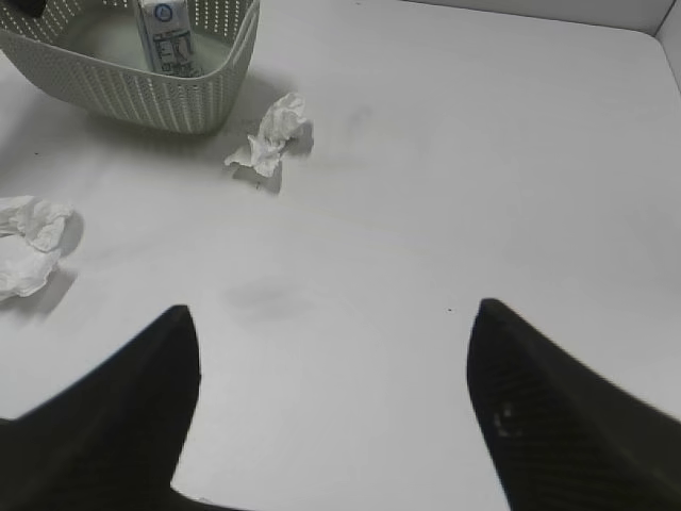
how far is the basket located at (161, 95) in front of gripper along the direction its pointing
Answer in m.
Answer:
About 0.323 metres.
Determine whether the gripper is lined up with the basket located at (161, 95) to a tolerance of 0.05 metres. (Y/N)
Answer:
N
